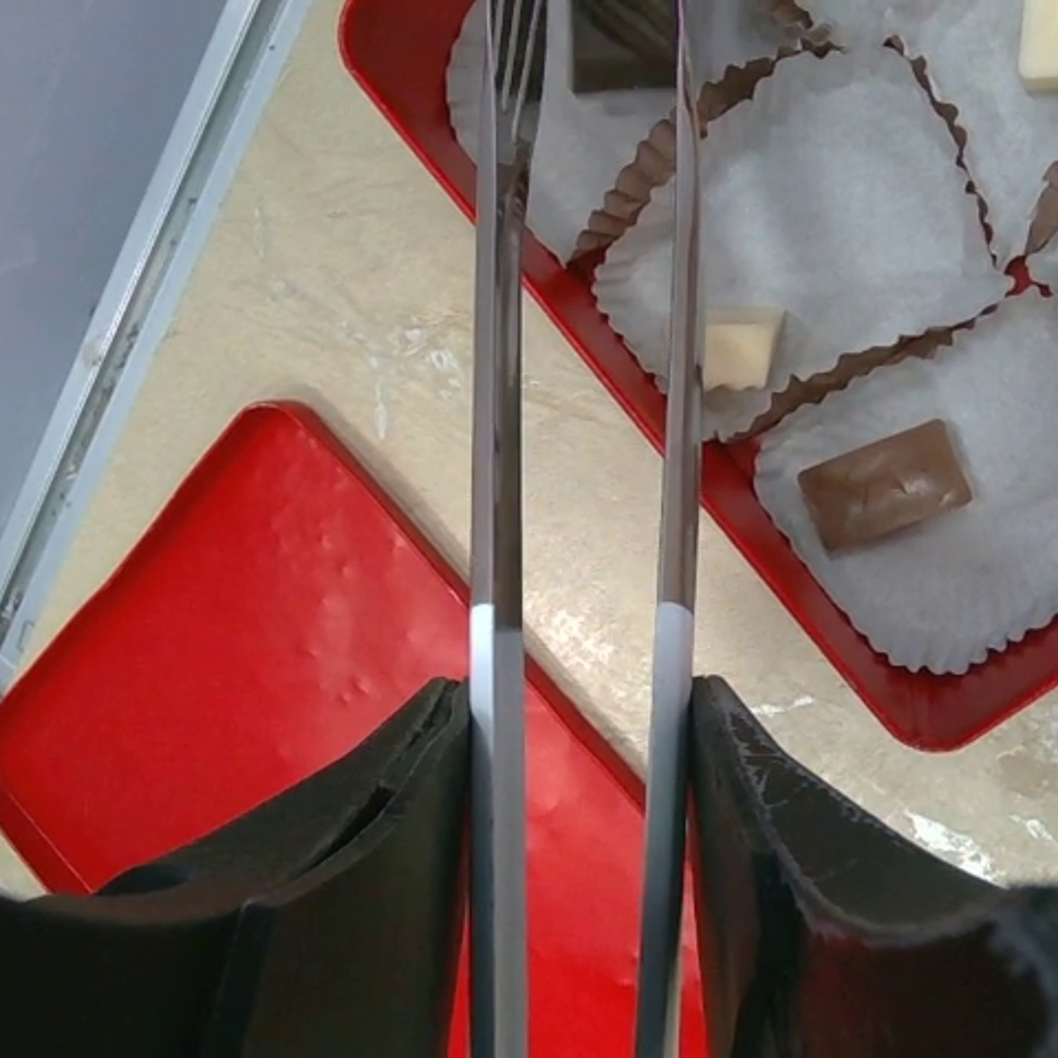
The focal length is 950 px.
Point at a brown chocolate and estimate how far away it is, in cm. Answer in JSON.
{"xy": [895, 483], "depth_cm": 22.0}
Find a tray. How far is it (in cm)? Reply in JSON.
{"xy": [940, 710], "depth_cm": 20.9}
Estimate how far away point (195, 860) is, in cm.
7.6
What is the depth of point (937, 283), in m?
0.216
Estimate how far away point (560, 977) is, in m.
0.290
